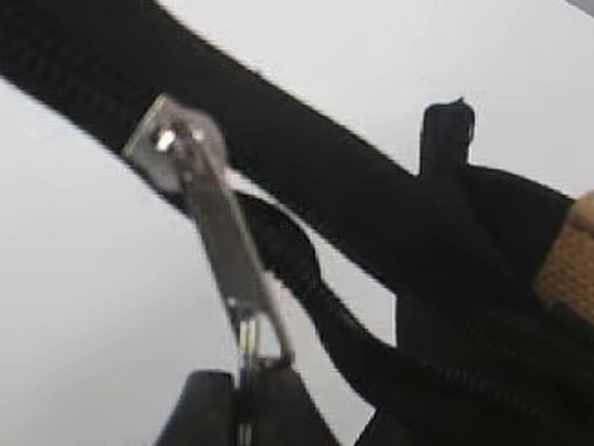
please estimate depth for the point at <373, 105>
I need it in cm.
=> 43.2 cm
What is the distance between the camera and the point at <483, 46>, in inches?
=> 17.7 in
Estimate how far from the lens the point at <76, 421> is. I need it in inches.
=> 13.7 in
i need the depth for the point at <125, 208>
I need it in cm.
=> 41.0 cm
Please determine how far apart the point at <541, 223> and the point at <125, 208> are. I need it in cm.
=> 26.5 cm
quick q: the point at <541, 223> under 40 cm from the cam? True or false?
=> true
